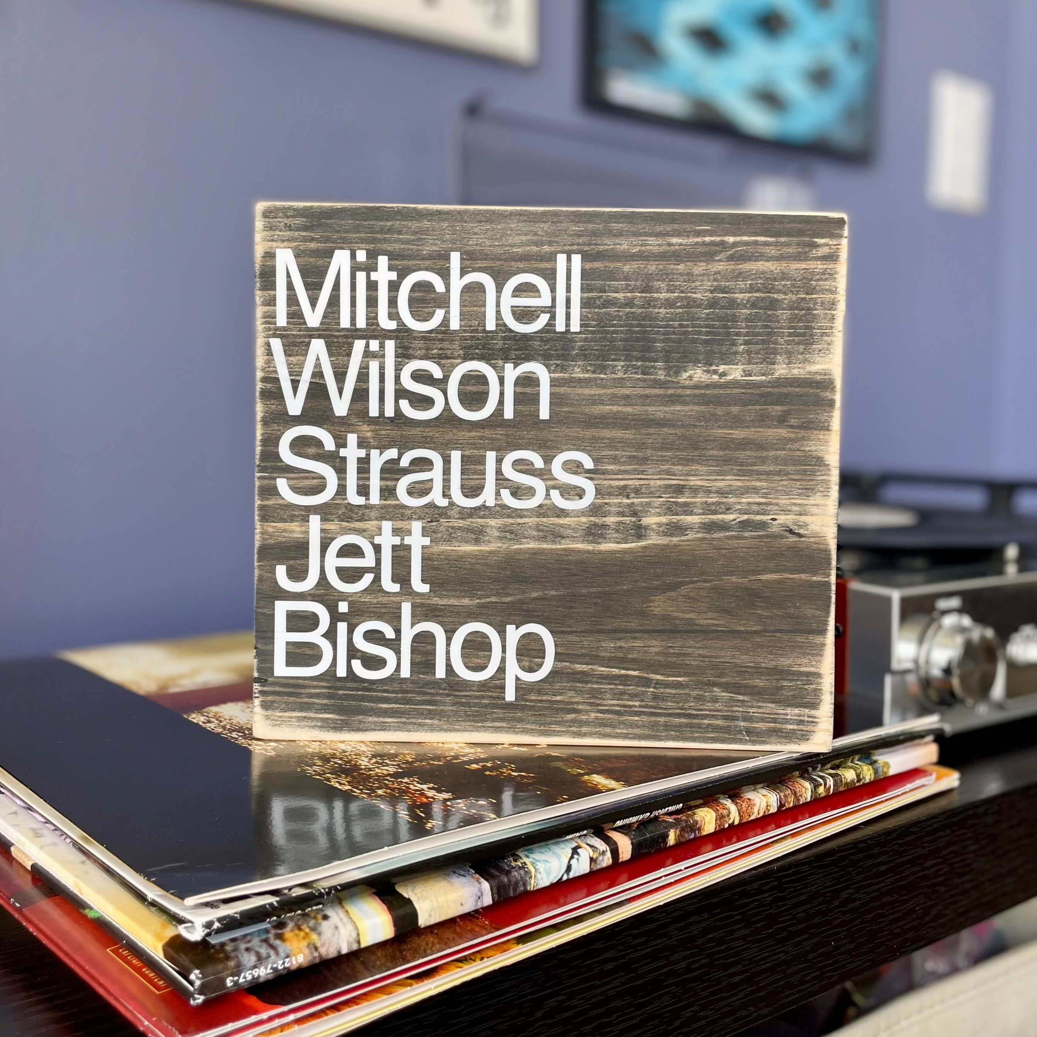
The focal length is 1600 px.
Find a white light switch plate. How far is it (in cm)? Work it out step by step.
Position in the image: (959, 143)
Edges: (959, 76), (959, 212)
Apparent size = 212 - 76 = 136 px
Real size ≈ 11.2 cm
Depth = focal length · real size / apparent size = 1600 · 11.2 / 136 = 131.8 cm
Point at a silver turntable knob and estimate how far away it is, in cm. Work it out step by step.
Position in the image: (950, 657)
Edges: (900, 628), (993, 681)
Apparent size = √((993 - 900)² + (681 - 628)²) = 107 px
Real size ≈ 4.5 cm
Depth = focal length · real size / apparent size = 1600 · 4.5 / 107 = 67.3 cm
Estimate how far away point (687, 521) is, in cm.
58.3
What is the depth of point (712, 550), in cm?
58.3
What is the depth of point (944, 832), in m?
0.613
